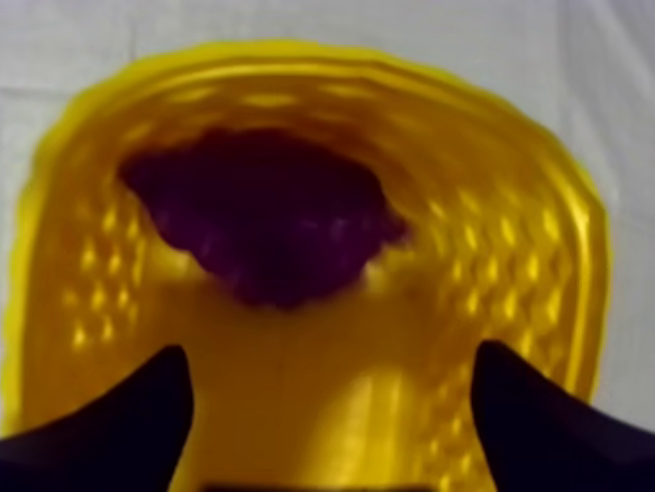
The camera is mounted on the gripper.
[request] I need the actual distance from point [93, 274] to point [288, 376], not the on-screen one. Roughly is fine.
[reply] 4 inches
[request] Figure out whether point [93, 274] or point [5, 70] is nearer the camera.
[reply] point [93, 274]
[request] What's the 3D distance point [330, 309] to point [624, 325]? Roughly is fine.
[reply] 7 inches
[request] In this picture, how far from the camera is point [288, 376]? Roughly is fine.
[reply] 9 inches
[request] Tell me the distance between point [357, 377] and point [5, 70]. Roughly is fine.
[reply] 9 inches
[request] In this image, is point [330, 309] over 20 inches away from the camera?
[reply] no
